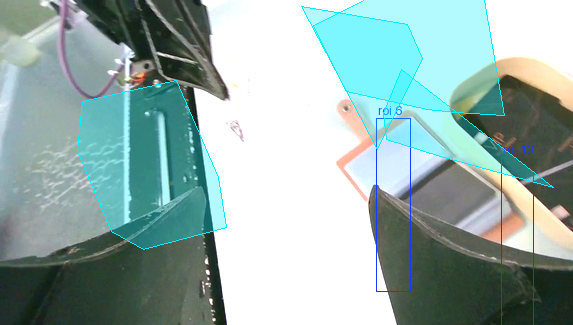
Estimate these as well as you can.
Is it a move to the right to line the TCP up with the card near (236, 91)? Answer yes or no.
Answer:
no
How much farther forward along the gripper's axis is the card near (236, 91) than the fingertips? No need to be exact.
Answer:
4in
